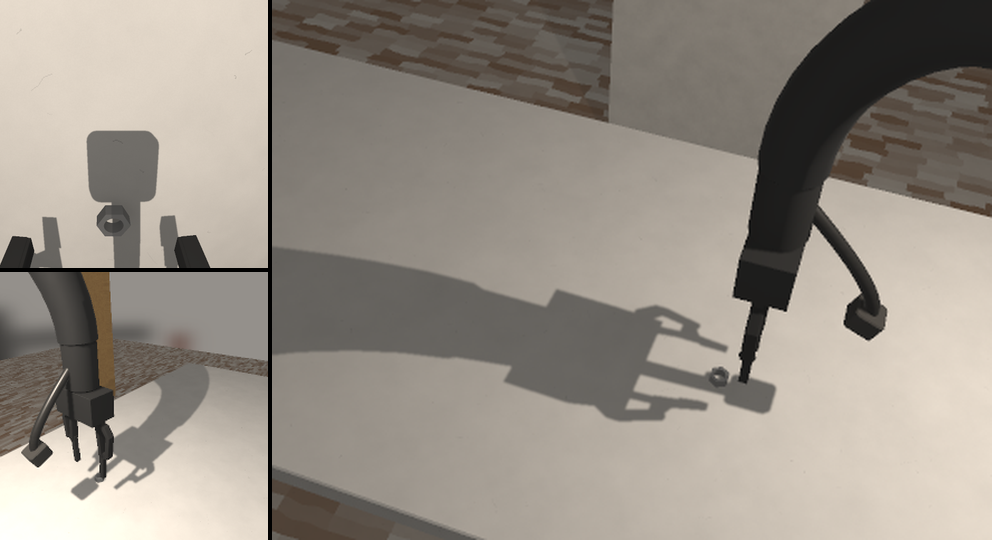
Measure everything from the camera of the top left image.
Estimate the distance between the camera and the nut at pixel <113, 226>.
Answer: about 16.9 centimetres
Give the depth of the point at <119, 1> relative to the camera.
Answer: about 12.1 centimetres
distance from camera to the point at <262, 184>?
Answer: about 17.8 centimetres
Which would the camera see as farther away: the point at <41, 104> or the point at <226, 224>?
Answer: the point at <226, 224>
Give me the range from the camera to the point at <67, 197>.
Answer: about 16.0 centimetres
